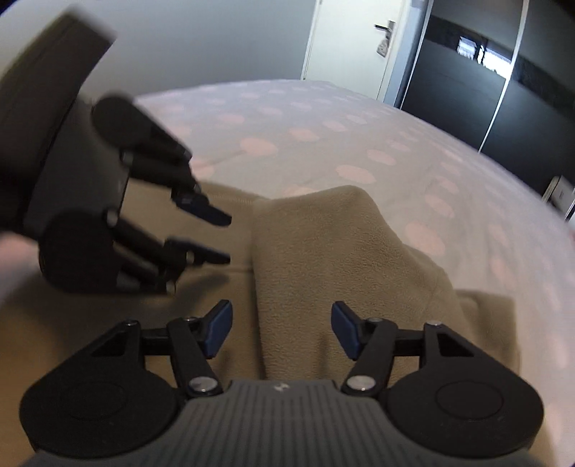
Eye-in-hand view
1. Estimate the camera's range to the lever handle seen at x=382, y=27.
roughly 151.4 centimeters
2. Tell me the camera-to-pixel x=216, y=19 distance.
roughly 122.1 centimeters
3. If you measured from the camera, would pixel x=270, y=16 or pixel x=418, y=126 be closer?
pixel x=418, y=126
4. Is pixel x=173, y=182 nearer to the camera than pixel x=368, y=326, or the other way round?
pixel x=368, y=326
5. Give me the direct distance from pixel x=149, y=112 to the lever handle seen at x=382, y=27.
roughly 197.3 centimeters
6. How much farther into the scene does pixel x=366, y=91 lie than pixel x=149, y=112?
roughly 129.5 centimeters
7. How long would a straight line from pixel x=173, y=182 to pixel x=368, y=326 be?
roughly 15.7 centimeters
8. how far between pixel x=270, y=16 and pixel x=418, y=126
roughly 145.5 centimeters
